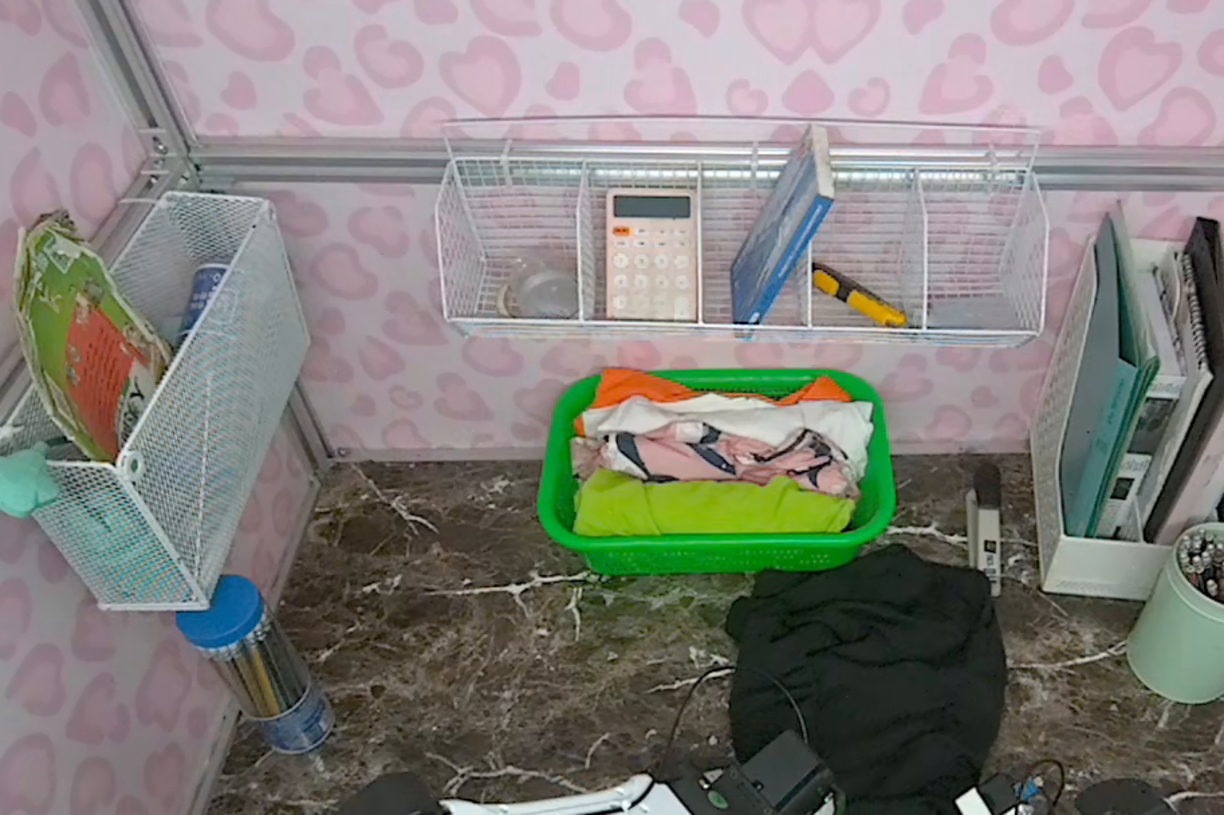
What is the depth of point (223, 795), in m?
0.954
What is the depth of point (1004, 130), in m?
0.972
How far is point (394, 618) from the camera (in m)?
1.089
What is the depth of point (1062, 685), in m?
1.023
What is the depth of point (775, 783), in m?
0.709
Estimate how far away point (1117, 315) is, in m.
0.913
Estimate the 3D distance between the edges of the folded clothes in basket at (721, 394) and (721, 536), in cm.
17.9
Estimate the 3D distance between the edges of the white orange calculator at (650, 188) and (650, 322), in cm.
12.8
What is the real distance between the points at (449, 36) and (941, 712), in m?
0.783
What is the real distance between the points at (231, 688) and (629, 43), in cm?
67.9
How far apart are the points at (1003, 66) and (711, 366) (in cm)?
44.7
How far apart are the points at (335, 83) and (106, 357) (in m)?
0.334
